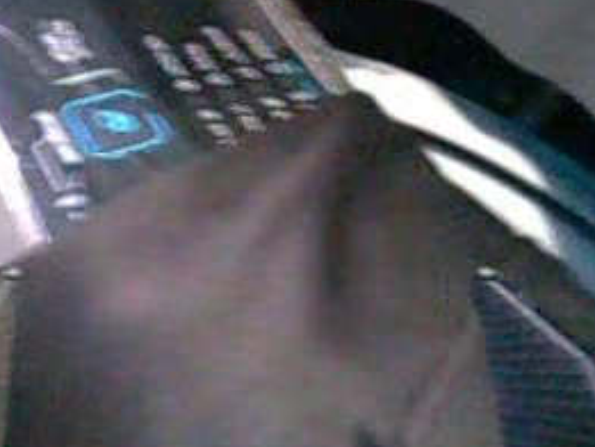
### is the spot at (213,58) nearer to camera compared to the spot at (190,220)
No

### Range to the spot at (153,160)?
17.0 centimetres

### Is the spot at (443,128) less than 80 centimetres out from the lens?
Yes

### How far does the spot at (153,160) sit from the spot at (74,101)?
2.0 centimetres

